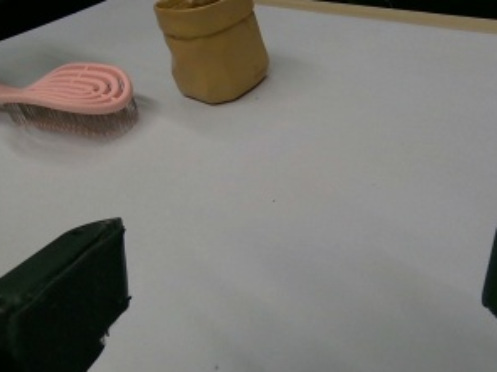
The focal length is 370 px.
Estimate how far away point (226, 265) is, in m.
0.19
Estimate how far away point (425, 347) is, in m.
0.15
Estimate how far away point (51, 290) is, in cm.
6.2
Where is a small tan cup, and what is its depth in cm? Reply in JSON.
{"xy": [211, 31], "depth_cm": 27.0}
